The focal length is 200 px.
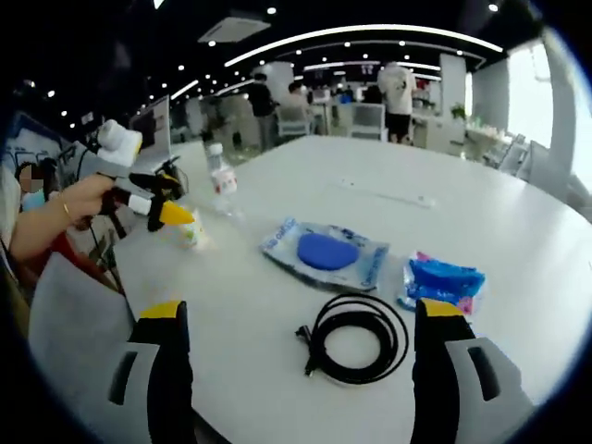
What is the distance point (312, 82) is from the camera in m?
3.000

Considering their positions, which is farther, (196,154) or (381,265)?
(196,154)

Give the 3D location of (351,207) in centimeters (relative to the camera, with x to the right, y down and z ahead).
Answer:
(12.0, -2.5, 44.1)

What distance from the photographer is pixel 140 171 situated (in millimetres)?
512

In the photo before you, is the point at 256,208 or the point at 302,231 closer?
the point at 302,231

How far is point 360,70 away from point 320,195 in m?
3.056

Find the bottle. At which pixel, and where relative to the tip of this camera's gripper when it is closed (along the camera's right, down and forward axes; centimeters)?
(220,181), offset (-18.9, -13.7, 28.1)

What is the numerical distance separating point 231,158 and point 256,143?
0.695 m

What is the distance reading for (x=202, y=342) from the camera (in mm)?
204

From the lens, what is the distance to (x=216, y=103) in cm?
407.7

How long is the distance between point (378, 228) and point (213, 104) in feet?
17.526

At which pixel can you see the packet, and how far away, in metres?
(326, 252), 0.314 metres

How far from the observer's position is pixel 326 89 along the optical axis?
3016 mm

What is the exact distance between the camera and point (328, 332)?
20.6 centimetres

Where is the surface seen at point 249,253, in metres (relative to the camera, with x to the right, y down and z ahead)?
(-0.093, 0.065, 0.349)

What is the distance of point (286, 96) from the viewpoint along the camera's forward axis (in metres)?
2.657

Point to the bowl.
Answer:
(191, 231)

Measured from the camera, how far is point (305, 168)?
0.670 meters

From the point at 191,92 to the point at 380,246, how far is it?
5.627 metres

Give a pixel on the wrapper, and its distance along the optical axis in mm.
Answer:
(445, 281), 209 mm

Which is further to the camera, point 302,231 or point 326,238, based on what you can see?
point 302,231

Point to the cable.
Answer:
(356, 339)
